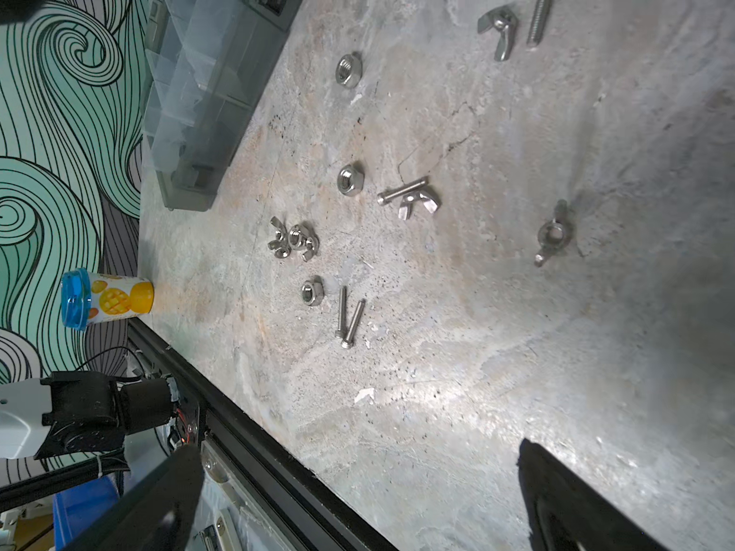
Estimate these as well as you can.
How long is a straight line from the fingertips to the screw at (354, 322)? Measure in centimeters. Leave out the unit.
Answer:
14.0
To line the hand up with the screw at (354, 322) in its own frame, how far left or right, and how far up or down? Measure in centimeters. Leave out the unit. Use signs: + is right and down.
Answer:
[0.2, 4.1]
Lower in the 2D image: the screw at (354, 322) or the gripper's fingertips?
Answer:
the gripper's fingertips
